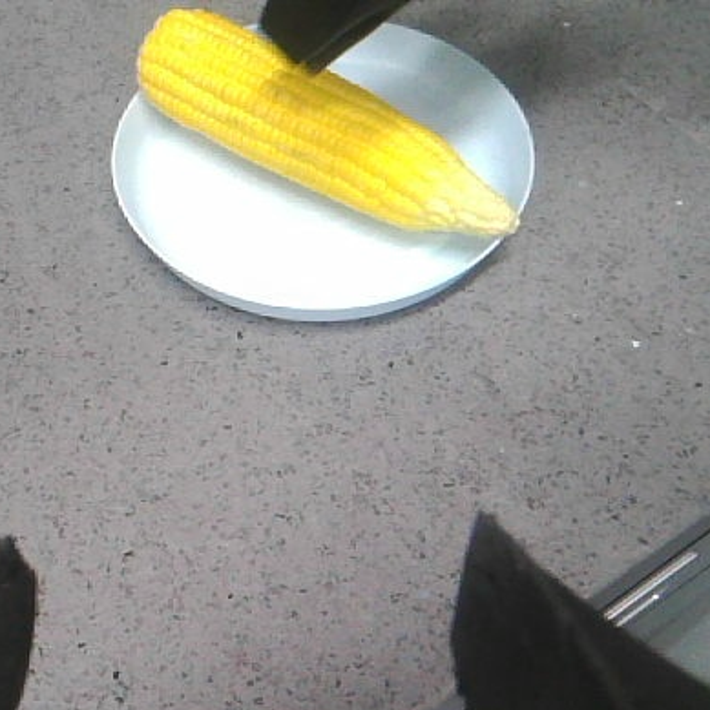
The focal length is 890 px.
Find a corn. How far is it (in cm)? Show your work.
Position in the image: (212, 73)
Endpoints: (146, 40), (510, 231)
Size in pixels = sqrt((510 - 146)^2 + (231 - 40)^2) = 411 px
Physical size ≈ 17.5 cm
Distance from the camera = focal length * physical size / size in pixels = 890 * 17.5 / 411 = 37.9 cm
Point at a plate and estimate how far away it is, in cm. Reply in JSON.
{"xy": [265, 245], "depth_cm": 38.1}
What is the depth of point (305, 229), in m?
0.39
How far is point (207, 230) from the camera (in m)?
0.39
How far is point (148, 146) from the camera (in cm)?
41.0
